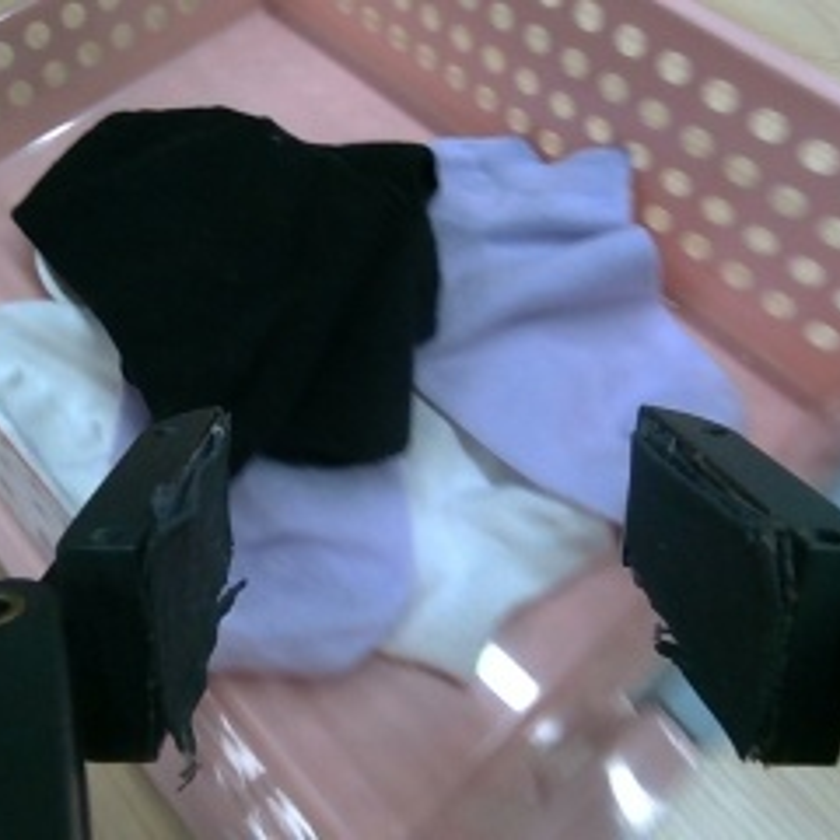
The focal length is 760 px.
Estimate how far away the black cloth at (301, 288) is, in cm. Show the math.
Physical span ~ 10.6 cm
Edge pixels: (71, 288), (435, 288)
Apparent span = 435 - 71 = 364 px
Distance from the camera = focal length * physical span / apparent span = 760 * 10.6 / 364 = 22.1 cm
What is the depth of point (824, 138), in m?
0.19
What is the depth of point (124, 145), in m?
0.25
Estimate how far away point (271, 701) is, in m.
0.20
